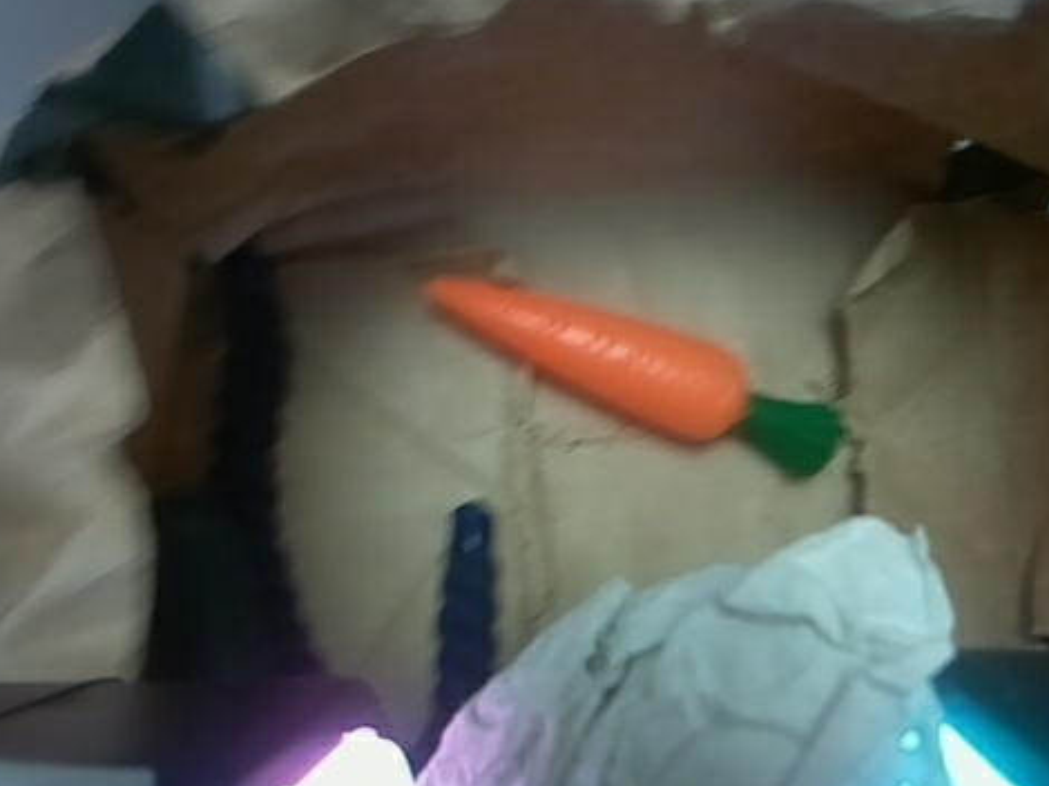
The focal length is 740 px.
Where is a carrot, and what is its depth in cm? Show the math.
Location: (710, 400)
Endpoints: (433, 303), (840, 439)
Size in the image = sqrt((840 - 433)^2 + (439 - 303)^2) = 429 px
Physical size ≈ 13.1 cm
Distance = focal length * physical size / size in the image = 740 * 13.1 / 429 = 22.6 cm
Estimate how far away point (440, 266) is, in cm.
23.4
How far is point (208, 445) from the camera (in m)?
0.212
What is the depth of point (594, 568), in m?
0.231
